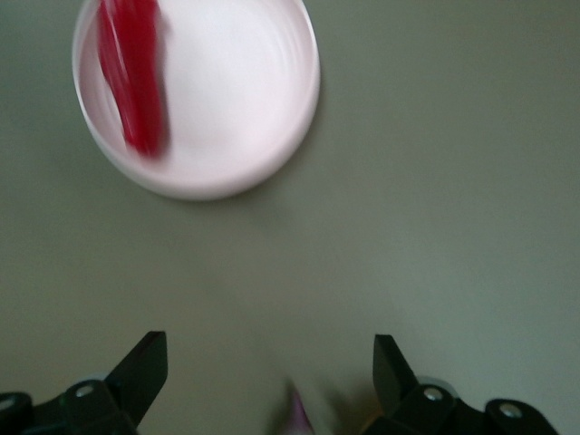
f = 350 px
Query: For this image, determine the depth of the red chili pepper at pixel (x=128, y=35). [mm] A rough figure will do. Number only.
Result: 269
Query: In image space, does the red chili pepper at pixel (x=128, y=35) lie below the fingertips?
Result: no
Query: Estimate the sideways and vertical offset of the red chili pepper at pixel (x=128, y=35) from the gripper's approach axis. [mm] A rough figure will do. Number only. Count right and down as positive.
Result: (-117, -196)
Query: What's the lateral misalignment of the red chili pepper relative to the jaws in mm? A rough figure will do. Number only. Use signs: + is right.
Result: -117
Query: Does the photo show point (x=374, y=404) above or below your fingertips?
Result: below
